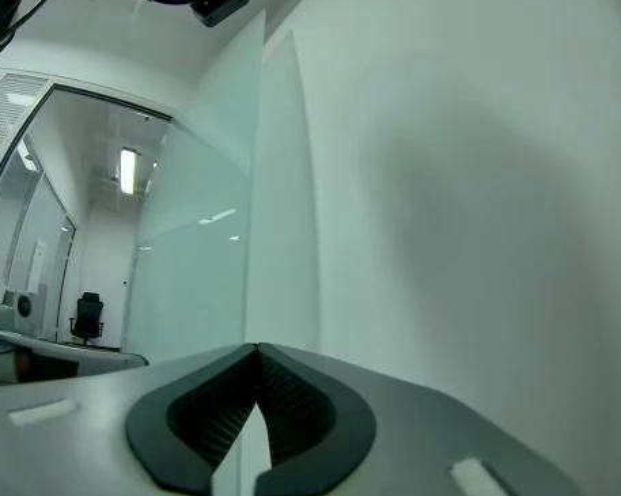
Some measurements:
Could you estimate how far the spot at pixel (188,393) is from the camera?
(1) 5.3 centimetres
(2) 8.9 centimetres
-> (1) 5.3 centimetres
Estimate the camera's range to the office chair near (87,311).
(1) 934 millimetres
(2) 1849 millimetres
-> (2) 1849 millimetres
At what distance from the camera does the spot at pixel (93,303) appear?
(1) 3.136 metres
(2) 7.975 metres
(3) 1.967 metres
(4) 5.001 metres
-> (3) 1.967 metres
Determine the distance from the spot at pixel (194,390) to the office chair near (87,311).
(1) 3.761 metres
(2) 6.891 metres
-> (1) 3.761 metres
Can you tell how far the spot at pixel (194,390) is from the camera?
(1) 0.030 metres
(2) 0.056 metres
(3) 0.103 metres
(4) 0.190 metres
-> (2) 0.056 metres
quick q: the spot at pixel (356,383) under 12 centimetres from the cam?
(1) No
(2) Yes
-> (2) Yes
